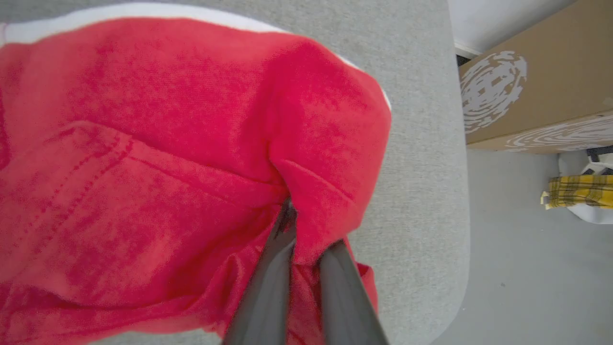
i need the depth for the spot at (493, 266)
0.685 m
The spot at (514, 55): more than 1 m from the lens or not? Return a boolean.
False
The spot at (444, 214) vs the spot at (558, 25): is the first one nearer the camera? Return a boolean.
True
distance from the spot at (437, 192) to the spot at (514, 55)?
0.585 m
